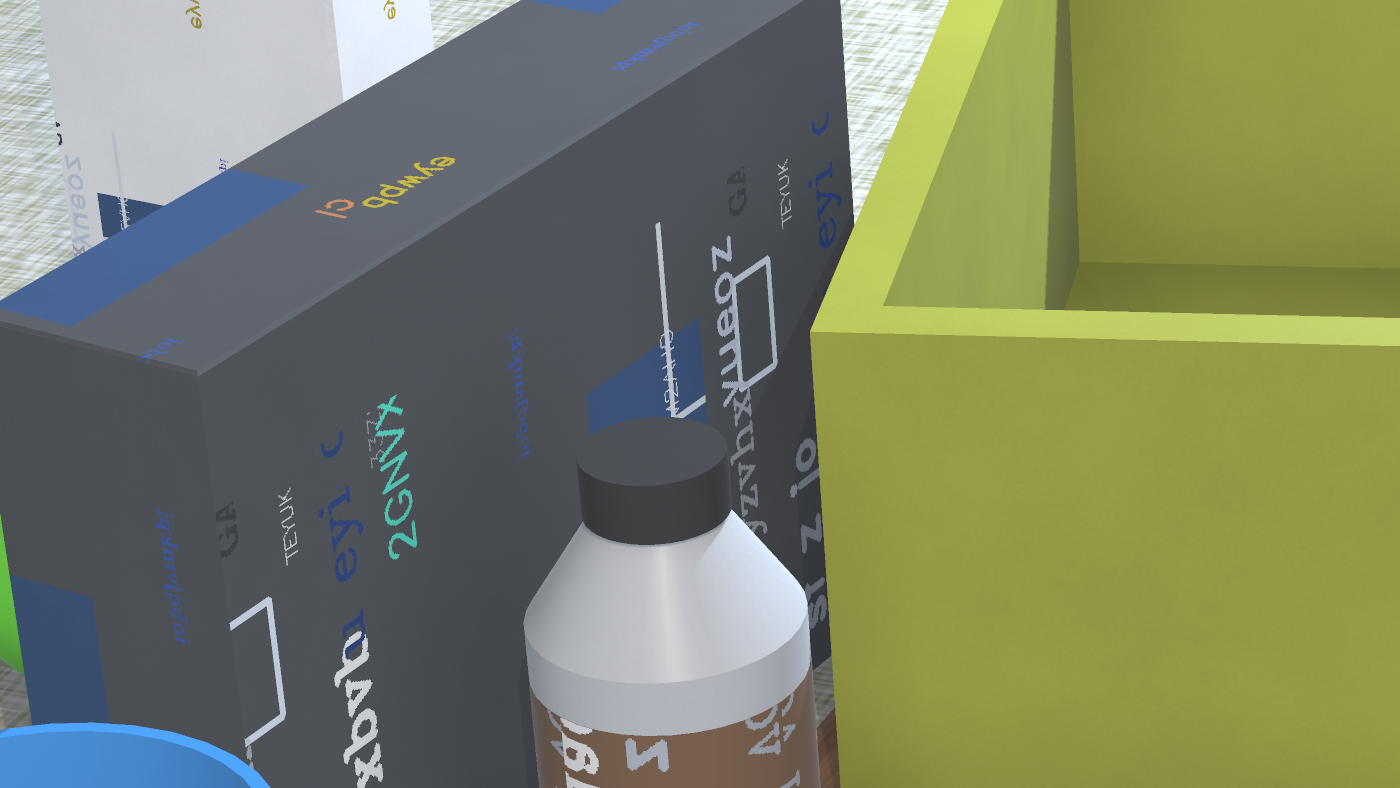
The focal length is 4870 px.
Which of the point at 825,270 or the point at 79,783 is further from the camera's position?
the point at 825,270

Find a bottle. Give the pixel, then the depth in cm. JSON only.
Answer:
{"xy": [668, 629], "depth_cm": 95.2}

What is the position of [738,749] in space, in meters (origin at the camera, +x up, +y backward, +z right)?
(-0.070, -0.961, 0.008)

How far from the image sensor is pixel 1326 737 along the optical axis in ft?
3.349

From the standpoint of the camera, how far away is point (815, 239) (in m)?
1.082

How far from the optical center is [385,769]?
98.6 cm

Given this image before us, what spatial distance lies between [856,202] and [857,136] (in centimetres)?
4.6

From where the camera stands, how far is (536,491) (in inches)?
39.79

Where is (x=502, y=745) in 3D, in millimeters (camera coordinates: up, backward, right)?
(-73, -1019, -41)

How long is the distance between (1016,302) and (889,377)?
7.64 inches

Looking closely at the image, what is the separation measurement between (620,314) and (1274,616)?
0.493ft

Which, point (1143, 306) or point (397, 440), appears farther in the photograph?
point (1143, 306)

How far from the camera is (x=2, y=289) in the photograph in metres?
1.344

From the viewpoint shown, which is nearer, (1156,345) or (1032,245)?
(1156,345)

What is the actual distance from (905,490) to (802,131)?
0.097 m

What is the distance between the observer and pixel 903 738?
1042 mm

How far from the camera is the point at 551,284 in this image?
3.282ft

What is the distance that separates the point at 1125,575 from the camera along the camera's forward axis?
3.324ft
